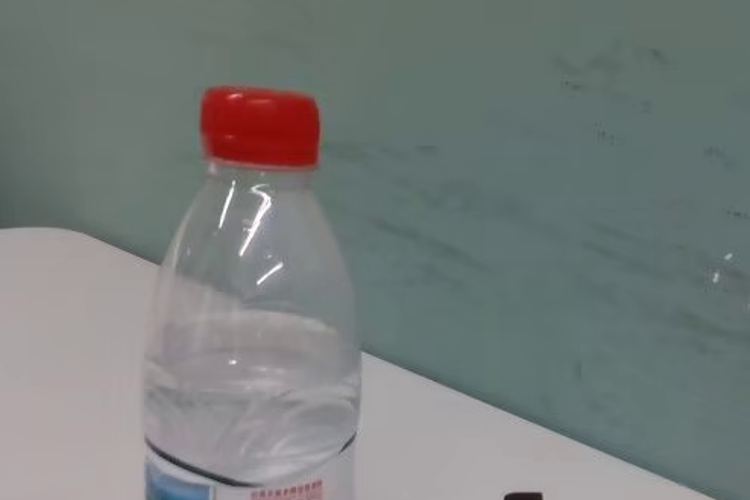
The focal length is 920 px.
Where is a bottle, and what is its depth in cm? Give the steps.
Location: (252, 350)
Edge pixels: (143, 408), (357, 408)
Span in the image = 357 - 143 = 214 px
Physical span ≈ 6.1 cm
Depth = focal length × physical span / span in the image = 920 × 6.1 / 214 = 26.2 cm
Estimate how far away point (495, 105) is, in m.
0.583
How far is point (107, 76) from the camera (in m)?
0.836
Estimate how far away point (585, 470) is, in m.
0.565
